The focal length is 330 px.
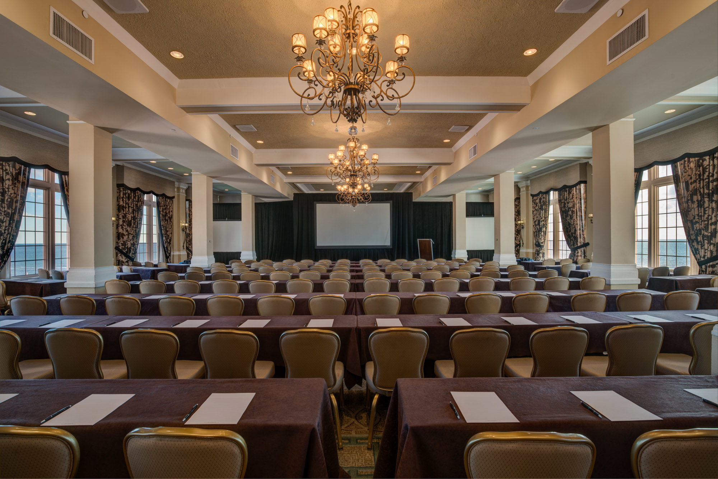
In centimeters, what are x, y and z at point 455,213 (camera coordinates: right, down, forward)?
(421, -114, 1466)

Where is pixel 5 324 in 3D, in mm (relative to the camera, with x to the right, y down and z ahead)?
(-3317, 794, 3145)

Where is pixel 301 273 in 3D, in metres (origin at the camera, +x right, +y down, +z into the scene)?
(-1.25, 0.73, 7.25)

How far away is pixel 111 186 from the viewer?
584 cm

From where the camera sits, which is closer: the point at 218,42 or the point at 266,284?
the point at 218,42

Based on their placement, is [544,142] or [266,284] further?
[544,142]

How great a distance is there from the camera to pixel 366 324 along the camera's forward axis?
318cm

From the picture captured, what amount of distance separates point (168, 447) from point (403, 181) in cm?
1410

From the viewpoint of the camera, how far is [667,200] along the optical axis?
29.6 ft

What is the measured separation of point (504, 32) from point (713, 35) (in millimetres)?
2051

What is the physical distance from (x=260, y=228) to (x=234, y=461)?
17976 mm

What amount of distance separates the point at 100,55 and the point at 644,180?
42.0ft

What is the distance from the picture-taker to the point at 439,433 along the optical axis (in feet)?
4.75

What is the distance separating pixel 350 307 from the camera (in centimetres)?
447

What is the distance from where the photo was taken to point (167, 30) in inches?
171

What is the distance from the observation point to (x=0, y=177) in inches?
298

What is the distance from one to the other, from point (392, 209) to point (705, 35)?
1446cm

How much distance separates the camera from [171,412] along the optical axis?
5.14 ft

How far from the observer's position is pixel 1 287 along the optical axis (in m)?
6.63

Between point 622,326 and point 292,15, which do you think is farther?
point 292,15

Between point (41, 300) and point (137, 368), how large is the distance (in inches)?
105

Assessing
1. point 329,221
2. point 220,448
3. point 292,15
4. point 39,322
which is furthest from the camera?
point 329,221

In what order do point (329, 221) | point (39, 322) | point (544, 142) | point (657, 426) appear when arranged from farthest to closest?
point (329, 221) > point (544, 142) > point (39, 322) > point (657, 426)
